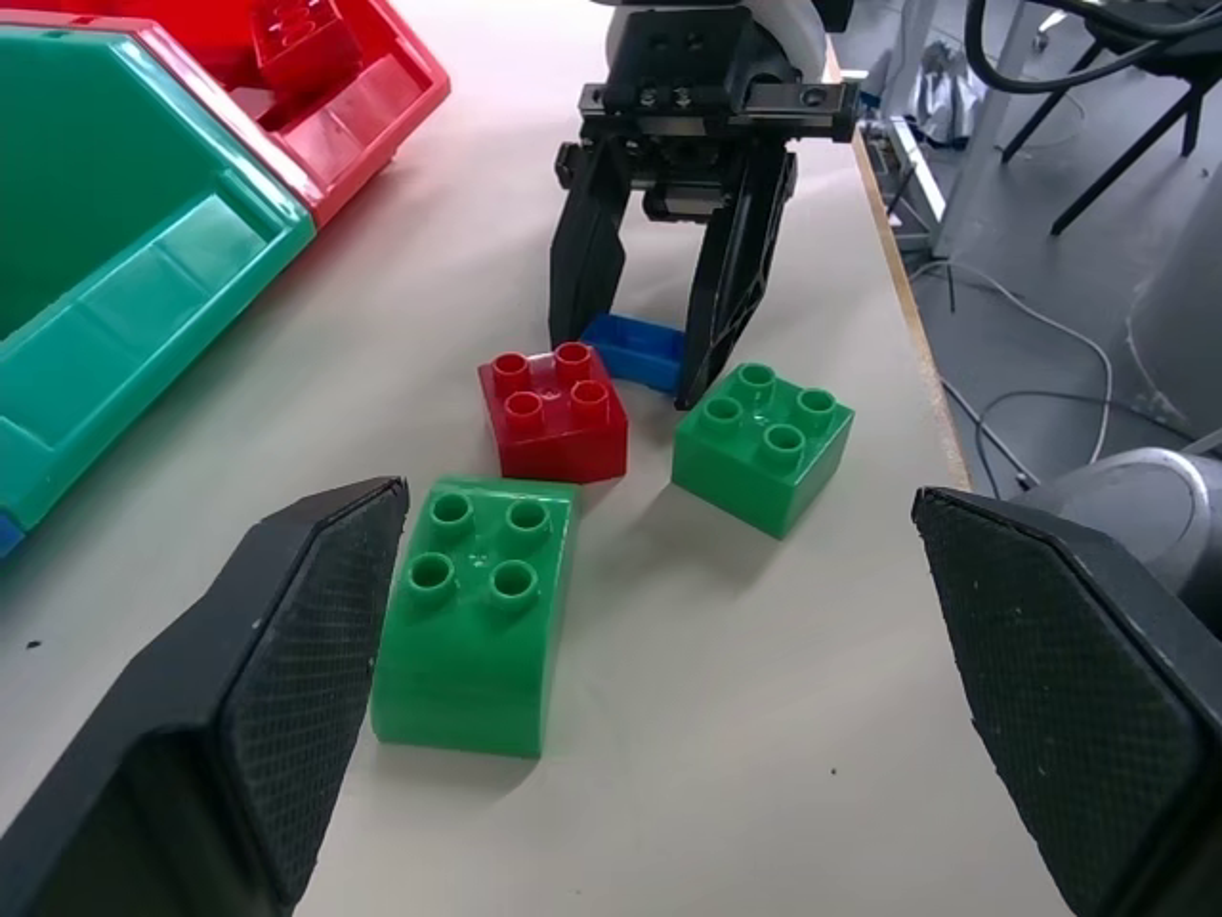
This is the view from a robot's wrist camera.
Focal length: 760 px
Shifting my gaze from the red block at pixel <558, 415> to the green block at pixel <760, 444> in this shot, do my eyes move right or left?
Right

Passing an item from the spot of the red block at pixel <558, 415> to the spot of the green block at pixel <760, 444>, which image direction does it move: left or right?
Right

